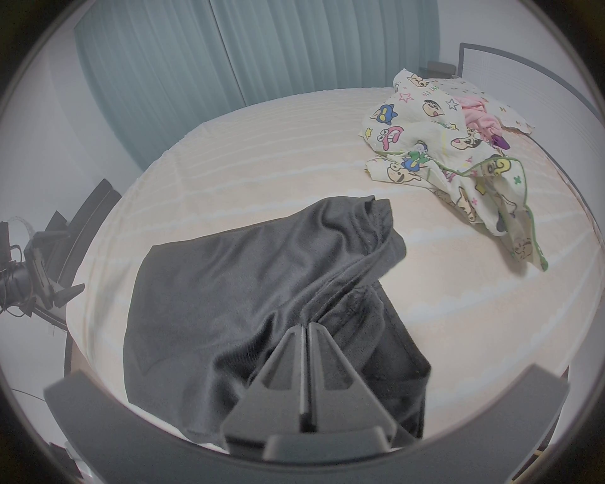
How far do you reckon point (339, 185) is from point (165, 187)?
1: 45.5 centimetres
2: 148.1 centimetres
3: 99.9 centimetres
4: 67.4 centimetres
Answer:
1: 45.5 centimetres
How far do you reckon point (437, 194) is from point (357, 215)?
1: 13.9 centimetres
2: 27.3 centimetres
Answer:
1: 13.9 centimetres
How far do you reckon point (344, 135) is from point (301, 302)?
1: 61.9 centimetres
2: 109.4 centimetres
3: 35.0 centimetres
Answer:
3: 35.0 centimetres
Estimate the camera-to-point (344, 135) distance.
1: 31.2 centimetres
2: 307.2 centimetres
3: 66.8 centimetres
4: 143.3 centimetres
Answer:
1: 31.2 centimetres
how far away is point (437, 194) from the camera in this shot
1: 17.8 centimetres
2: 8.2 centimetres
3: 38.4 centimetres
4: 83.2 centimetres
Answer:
1: 17.8 centimetres
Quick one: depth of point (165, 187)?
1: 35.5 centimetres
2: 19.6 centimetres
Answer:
1: 35.5 centimetres
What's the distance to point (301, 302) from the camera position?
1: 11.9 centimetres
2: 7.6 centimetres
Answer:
1: 11.9 centimetres
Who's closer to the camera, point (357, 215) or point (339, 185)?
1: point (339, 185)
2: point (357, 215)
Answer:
2: point (357, 215)
